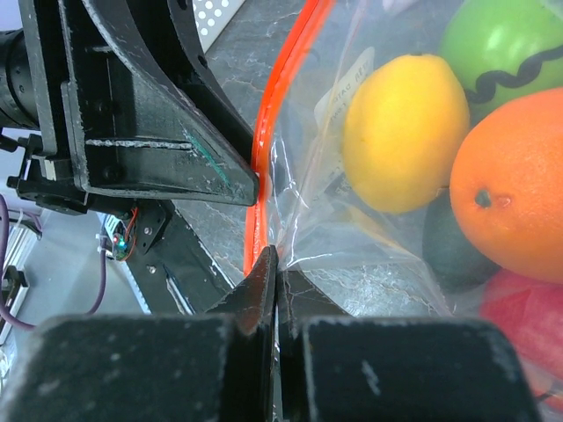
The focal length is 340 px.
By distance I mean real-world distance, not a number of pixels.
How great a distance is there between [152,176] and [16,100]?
0.287 feet

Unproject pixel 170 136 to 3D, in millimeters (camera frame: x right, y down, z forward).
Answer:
(-48, -32, 147)

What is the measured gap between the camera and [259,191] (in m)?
0.148

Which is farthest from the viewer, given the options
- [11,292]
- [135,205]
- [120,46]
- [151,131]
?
[11,292]

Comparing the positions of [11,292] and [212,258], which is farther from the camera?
[11,292]

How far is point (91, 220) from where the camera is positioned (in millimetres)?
582

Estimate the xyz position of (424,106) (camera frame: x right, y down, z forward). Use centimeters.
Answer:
(7.0, -5.1, 16.6)

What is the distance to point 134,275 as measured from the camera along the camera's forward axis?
0.465 m

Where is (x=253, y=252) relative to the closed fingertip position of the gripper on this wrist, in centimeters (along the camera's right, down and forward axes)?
(-1.1, 0.1, 0.5)

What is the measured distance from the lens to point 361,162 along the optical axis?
183 mm

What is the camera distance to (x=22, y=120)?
0.183 m

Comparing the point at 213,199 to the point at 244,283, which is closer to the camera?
the point at 244,283

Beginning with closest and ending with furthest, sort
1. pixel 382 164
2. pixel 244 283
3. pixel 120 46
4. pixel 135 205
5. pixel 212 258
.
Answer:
1. pixel 244 283
2. pixel 120 46
3. pixel 382 164
4. pixel 212 258
5. pixel 135 205

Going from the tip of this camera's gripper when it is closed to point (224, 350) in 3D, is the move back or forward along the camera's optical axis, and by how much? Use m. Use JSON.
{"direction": "back", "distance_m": 0.116}

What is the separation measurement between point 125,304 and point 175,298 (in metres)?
0.113

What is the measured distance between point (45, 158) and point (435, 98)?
0.184m

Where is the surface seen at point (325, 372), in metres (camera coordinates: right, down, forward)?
(0.004, 0.014, 0.031)

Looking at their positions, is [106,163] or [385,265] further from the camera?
[385,265]

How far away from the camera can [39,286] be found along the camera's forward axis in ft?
2.187

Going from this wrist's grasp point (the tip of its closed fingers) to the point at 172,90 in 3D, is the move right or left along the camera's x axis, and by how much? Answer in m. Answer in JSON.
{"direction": "left", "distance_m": 0.043}

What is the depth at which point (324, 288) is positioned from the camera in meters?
0.291

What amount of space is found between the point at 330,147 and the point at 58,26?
137 millimetres

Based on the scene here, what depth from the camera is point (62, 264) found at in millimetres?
620

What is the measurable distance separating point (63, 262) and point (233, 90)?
459 mm

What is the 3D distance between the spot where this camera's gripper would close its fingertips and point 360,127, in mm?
80

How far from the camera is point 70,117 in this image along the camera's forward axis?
5.79 inches
